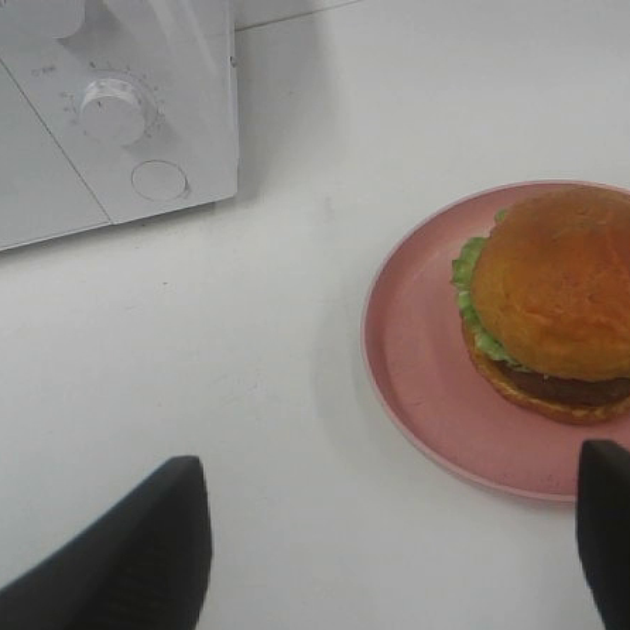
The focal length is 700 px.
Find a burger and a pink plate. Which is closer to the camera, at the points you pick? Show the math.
Burger: at (581, 300), depth ≈ 31.0 cm
Pink plate: at (423, 383), depth ≈ 40.5 cm
Comparison: 31.0 < 40.5
Closer to the camera: burger
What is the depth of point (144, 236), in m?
0.51
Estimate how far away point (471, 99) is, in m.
0.56
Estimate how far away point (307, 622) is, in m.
0.34
